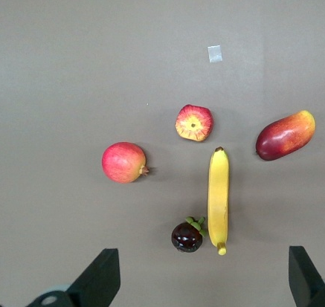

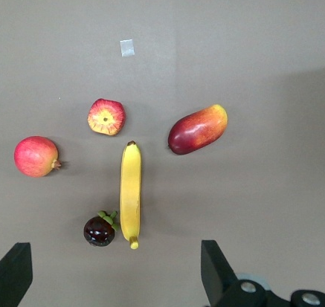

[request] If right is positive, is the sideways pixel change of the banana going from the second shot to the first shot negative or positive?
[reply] positive
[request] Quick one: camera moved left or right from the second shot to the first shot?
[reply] left
